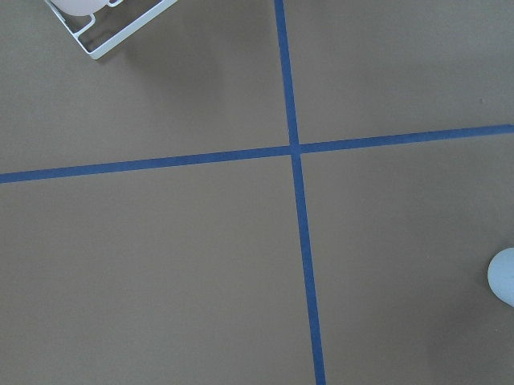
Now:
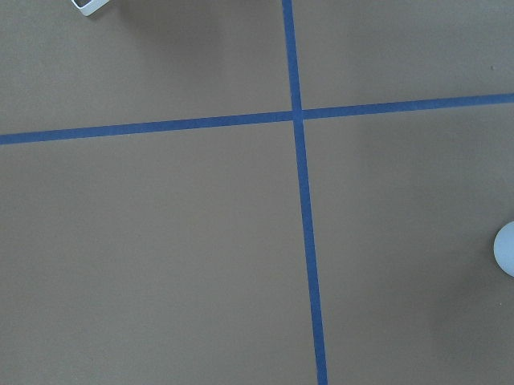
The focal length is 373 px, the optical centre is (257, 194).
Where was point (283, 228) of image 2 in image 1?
[283, 258]
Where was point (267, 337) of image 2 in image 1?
[269, 364]
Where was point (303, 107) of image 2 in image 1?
[301, 142]
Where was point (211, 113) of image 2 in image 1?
[213, 149]
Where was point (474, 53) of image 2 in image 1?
[463, 87]
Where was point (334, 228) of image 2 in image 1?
[332, 258]
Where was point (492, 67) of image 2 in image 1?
[482, 100]
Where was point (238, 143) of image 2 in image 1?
[238, 177]
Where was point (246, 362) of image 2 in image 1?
out of view
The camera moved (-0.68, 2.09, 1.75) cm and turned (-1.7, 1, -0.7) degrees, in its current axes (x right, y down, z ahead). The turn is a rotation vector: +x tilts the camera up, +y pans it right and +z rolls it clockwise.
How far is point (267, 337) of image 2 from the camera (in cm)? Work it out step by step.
Same point in image 1: (269, 364)
Lens distortion: small
Corrected for the turn = (269, 364) rotated by (1.7, -1, 0.7) degrees = (260, 351)
Parallax in y = 351 - 337 = 14 px
Pixels from centre = 351 - 194 = 157 px
Depth = (focal length · move down - pixels from centre · move ahead) / parallax = (373 · 2.09 - 157 · 1.75) / 14 = (779.57 - 274.75) / 14 = 504.82 / 14 = 36.1 cm
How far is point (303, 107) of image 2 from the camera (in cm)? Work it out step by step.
Same point in image 1: (301, 142)
Lens distortion: small
Corrected for the turn = (301, 142) rotated by (1.7, -1, 0.7) degrees = (295, 131)
Parallax in y = 131 - 107 = 24 px
Pixels from centre = 131 - 194 = -63 px
Depth = (focal length · move down - pixels from centre · move ahead) / parallax = (373 · 2.09 - (-63) · 1.75) / 24 = (779.57 - (-110.25)) / 24 = 889.82 / 24 = 37.1 cm
